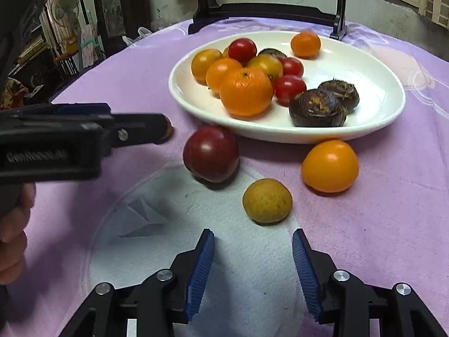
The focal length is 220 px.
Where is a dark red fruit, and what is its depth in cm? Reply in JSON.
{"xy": [210, 153], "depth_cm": 13.1}
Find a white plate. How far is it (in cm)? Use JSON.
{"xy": [380, 90], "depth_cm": 20.2}
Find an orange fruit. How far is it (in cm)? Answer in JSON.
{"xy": [329, 167], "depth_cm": 12.8}
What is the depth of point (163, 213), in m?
0.141
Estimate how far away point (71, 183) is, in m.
0.162
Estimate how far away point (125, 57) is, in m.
0.351
